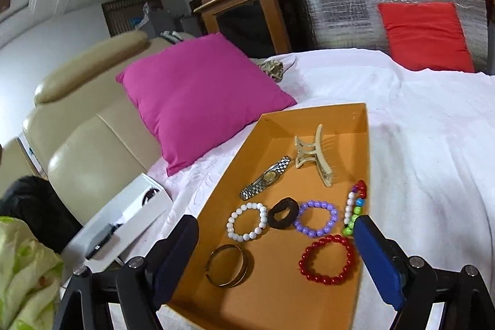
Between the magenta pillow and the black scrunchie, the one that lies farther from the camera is the magenta pillow.
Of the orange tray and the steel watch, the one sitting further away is the steel watch.
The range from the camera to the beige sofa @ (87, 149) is 41 cm.
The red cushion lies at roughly 64 cm from the camera.
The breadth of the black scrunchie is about 5 cm.
